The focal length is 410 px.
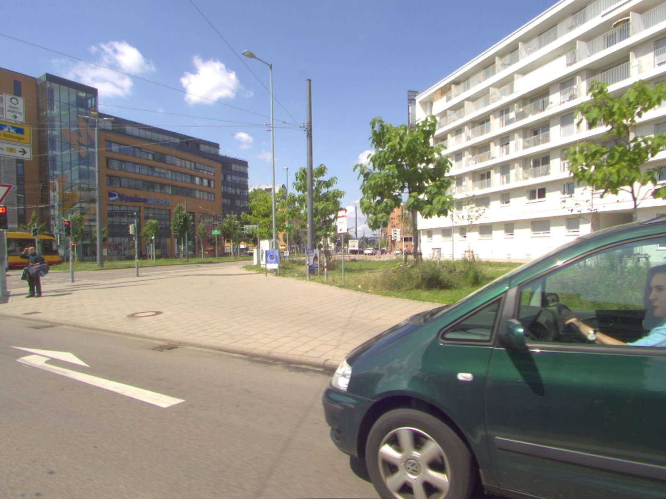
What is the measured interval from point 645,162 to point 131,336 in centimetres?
1207

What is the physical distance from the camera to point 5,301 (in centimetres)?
1322

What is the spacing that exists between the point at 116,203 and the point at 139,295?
75695mm

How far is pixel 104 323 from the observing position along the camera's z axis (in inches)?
350

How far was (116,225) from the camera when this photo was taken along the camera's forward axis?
3136 inches

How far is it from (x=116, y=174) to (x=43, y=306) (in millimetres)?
77228

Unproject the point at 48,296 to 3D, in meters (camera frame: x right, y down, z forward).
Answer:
(-9.78, 1.55, 14.15)

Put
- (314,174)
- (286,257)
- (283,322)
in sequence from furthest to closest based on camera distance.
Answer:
(286,257) > (314,174) > (283,322)

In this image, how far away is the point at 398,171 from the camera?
13.3 m

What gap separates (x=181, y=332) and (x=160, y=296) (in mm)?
5891

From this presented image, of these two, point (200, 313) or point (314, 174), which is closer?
point (200, 313)

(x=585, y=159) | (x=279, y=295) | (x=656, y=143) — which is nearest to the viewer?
(x=656, y=143)

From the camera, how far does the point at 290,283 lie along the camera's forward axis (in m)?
15.9

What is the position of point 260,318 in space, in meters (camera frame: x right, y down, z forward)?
(-1.57, 1.44, 8.88)

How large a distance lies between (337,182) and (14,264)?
3315cm

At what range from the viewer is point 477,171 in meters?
45.9

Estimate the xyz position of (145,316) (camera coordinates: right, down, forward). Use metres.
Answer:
(-4.36, 1.51, 9.54)

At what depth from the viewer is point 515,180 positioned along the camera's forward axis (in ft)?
130

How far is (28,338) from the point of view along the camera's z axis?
25.3ft

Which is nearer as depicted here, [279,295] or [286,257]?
[279,295]

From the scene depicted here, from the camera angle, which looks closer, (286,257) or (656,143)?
(656,143)

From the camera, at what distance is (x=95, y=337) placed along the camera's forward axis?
780 centimetres

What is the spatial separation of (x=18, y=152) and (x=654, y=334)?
63.0 ft
